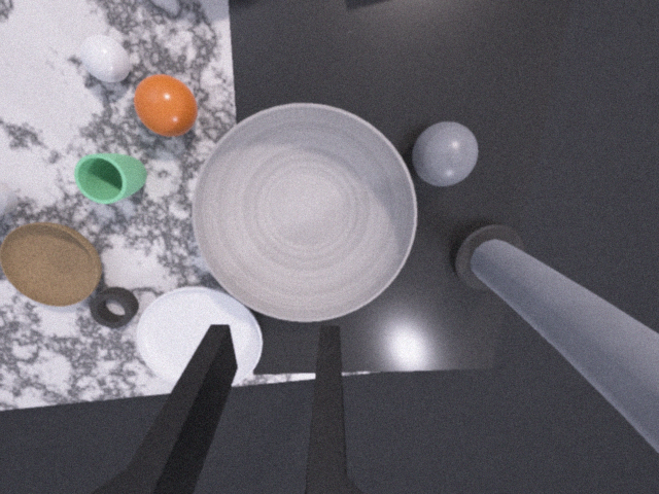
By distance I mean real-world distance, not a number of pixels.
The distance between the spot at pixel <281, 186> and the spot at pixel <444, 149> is 7.1 inches.
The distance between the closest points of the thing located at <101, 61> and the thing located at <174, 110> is 0.8 inches.
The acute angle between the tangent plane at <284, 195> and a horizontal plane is 0°.
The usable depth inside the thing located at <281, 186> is 2.5 inches.
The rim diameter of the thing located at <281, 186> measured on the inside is 8.8 inches.
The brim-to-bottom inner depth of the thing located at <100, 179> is 2.2 inches.
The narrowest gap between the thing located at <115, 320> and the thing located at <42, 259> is 0.3 inches.
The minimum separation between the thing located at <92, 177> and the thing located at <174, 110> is 1.6 inches.
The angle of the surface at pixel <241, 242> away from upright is 59°.
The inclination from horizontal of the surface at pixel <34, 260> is 30°.
